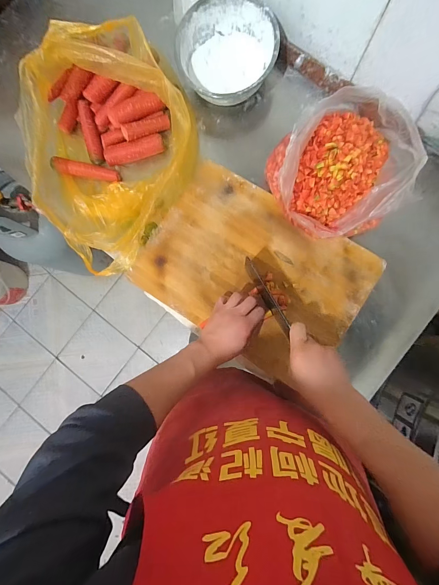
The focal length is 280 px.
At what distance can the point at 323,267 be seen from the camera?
559 millimetres

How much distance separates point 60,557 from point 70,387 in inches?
53.60

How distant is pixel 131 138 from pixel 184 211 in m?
0.20

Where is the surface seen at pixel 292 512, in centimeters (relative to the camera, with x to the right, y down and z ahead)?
(6.2, 18.7, 23.6)

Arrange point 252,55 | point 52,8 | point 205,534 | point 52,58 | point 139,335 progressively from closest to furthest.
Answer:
point 205,534 → point 52,58 → point 252,55 → point 52,8 → point 139,335

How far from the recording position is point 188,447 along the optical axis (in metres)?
0.38

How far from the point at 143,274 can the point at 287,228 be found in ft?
1.02

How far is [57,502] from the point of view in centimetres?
24.6

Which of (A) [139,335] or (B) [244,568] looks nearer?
(B) [244,568]

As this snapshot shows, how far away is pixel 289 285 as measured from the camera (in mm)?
557

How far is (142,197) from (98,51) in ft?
0.80

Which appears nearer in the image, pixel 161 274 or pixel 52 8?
pixel 161 274

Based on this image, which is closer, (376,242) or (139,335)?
(376,242)

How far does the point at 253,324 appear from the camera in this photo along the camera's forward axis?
1.588ft

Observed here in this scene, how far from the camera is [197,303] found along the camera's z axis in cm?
56.7

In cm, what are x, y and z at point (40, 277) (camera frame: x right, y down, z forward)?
(-91.7, -7.6, 142.6)

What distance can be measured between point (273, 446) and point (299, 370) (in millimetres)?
119

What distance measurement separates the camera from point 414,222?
1.917 feet

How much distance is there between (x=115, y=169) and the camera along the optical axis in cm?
62.4

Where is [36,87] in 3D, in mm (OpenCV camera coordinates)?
(-338, -379, 514)

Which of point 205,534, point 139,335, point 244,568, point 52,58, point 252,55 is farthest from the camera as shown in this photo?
point 139,335

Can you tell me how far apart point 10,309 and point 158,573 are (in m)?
1.61

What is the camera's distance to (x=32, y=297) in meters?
1.44
